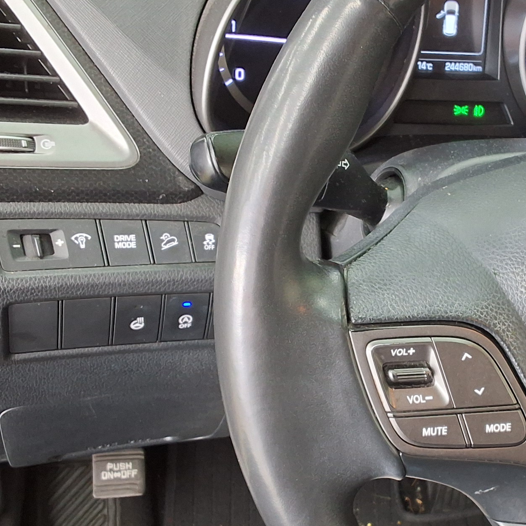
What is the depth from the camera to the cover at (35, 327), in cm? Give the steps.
Opposite edges: (31, 302), (31, 352)
Physical size across the line of sight ≈ 2.4 cm
Size in pixels = 352 − 302 = 50 px
Focal length ≈ 1110 px
Distance = focal length × physical size / size in pixels = 1110 × 2.4 / 50 = 53.3 cm
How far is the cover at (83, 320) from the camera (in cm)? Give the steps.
Opposite edges: (61, 323), (111, 323)
Physical size across the line of sight ≈ 2.4 cm
Size in pixels = 111 − 61 = 50 px
Distance = focal length × physical size / size in pixels = 1110 × 2.4 / 50 = 53.3 cm
